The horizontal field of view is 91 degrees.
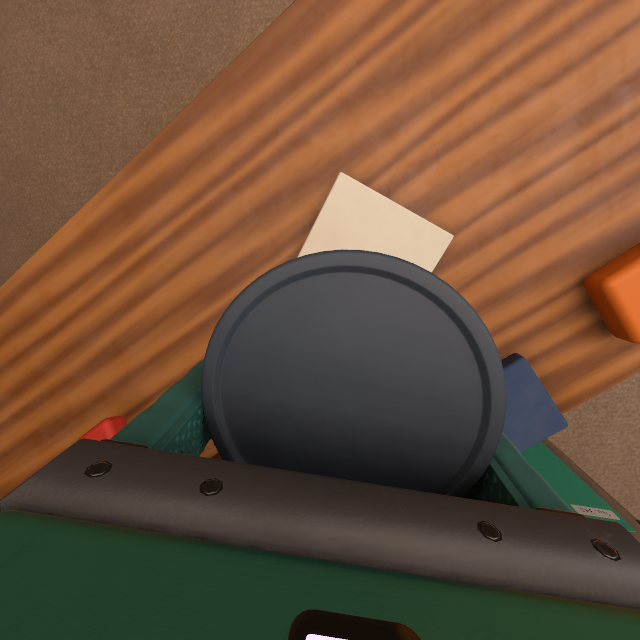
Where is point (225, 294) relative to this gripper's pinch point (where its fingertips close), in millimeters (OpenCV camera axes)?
(-155, -68, 274)

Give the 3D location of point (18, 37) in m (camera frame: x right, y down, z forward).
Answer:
(-1.025, -0.961, 1.063)

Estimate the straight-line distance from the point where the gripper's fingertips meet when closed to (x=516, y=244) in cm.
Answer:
38.3

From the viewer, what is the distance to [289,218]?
1.474 feet

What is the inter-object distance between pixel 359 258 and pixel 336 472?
0.252 feet

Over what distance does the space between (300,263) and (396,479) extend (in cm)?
8.3

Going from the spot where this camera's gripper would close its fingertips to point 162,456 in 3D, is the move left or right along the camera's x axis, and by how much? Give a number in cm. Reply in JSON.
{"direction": "left", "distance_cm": 4.6}

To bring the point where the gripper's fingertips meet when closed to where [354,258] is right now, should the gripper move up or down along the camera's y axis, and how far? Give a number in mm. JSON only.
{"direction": "up", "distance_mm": 48}

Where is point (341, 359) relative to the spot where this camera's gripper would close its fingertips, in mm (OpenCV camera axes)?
(-2, -15, -101)

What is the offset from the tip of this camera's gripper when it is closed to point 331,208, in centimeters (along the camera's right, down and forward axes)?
(0.6, -18.2, 22.3)

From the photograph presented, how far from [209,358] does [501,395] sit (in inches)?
3.84

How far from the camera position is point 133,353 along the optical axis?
51.2cm

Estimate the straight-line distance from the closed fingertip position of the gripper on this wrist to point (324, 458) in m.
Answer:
0.10

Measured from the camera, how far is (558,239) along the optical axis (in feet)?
1.44

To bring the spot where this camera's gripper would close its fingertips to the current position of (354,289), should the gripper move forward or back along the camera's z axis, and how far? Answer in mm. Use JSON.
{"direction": "back", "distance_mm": 106}

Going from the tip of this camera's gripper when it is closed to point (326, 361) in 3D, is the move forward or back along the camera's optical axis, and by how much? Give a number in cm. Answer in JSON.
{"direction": "back", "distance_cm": 10.0}

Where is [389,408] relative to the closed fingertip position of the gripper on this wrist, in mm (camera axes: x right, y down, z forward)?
(14, 1, -100)

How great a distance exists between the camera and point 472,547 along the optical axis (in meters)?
0.06

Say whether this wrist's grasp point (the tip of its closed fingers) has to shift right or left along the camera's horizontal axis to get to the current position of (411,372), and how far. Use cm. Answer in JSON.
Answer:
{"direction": "right", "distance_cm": 2.1}

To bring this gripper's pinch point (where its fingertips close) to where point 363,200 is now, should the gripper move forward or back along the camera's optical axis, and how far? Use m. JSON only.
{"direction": "forward", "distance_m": 0.219}
